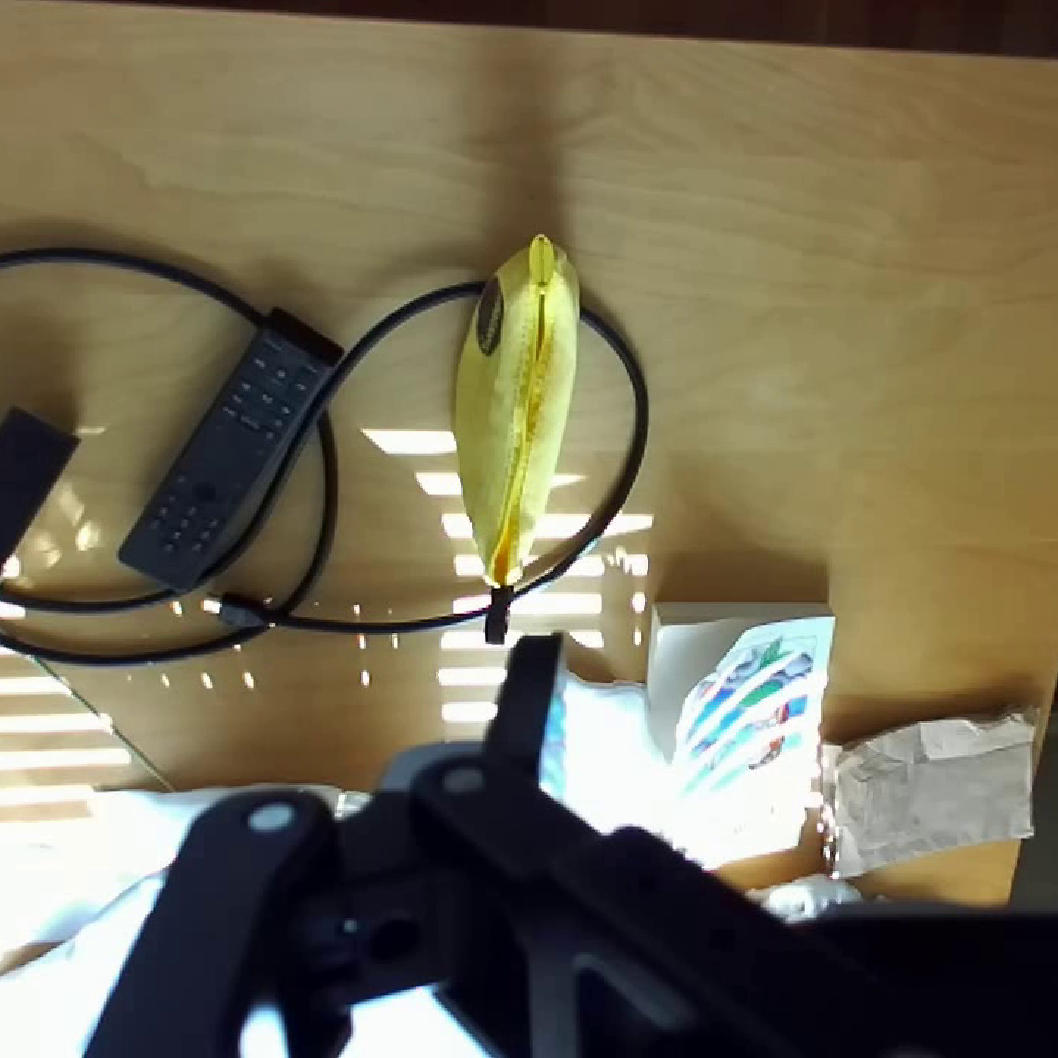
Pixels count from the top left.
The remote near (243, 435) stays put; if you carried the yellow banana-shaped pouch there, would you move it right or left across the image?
left
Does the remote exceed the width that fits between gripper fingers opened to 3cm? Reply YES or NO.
YES
